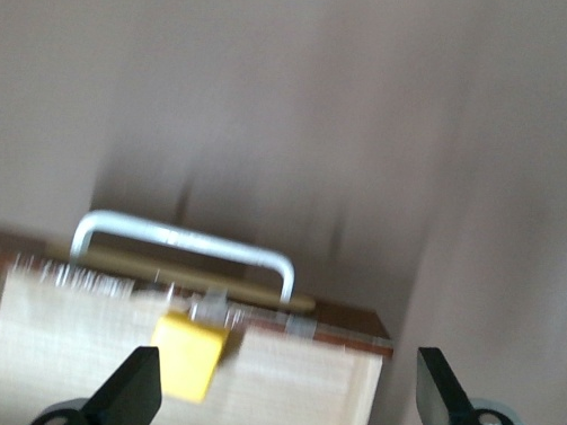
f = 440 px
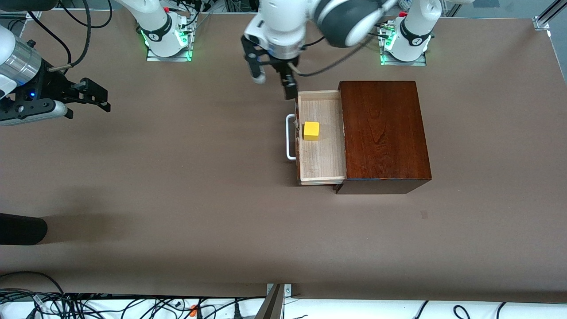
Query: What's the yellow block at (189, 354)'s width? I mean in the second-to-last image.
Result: approx. 4.4 centimetres
